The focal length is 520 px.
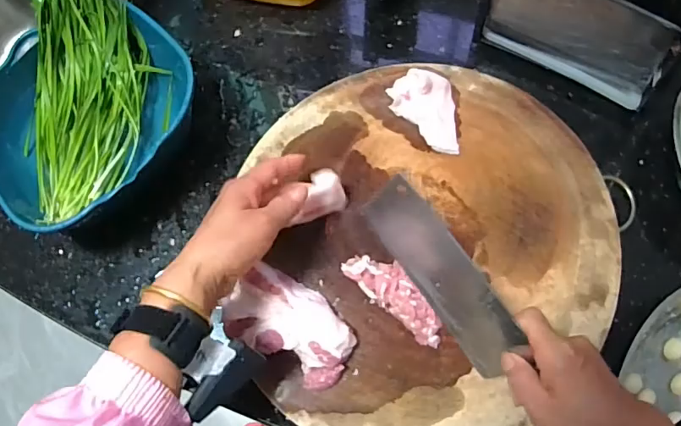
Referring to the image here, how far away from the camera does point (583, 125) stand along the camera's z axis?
56.4 centimetres

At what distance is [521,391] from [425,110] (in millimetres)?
282

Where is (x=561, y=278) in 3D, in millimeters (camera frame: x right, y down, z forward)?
(206, 64, 453)

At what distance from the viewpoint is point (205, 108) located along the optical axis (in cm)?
59.3

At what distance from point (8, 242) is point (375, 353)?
0.445m

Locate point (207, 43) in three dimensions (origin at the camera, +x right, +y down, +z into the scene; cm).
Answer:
(-16.2, -20.8, 60.7)

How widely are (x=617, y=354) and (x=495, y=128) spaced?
0.861 feet

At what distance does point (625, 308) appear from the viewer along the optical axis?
479 mm

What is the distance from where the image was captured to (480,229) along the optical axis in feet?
1.559

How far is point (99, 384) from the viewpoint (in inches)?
11.73

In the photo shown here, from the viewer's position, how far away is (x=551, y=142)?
0.493m

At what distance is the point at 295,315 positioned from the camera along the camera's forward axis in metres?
0.427

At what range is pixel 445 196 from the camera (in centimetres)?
48.7

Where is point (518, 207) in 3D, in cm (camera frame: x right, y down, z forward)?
(17.1, -0.1, 48.0)

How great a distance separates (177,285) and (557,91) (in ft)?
1.506

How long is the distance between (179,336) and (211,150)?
0.961ft

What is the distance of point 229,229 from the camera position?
0.358 metres
